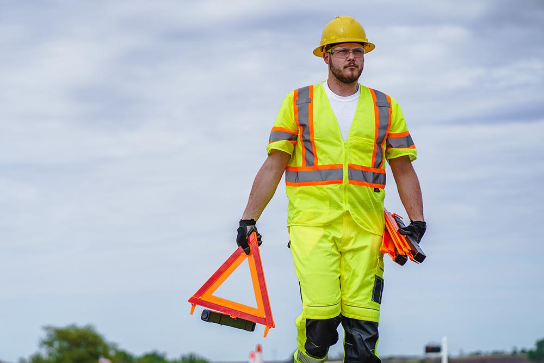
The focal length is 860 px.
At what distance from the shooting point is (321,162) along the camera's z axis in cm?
629

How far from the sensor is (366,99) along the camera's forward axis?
21.5ft

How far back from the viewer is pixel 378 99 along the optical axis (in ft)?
21.6

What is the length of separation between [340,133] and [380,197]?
59 cm

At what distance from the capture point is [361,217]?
20.5ft

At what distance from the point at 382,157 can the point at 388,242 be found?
0.64 metres

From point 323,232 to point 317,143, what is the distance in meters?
0.66

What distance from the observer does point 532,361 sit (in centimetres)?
6581

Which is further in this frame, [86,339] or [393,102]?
[86,339]

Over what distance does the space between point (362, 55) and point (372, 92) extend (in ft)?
1.03

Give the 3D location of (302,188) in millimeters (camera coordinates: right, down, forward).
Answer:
(224, 48, 6363)

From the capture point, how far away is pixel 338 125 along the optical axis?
248 inches

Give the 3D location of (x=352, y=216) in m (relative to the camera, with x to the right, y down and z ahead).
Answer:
(0.58, 0.25, 6.20)

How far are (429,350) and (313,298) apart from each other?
8441 millimetres

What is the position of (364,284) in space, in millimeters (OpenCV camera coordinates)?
(670, 747, 6195)

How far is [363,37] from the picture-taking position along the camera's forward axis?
647 centimetres

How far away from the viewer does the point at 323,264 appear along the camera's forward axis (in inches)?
241

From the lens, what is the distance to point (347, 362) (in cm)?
621

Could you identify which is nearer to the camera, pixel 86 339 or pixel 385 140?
pixel 385 140

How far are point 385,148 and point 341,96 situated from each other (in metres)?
0.53
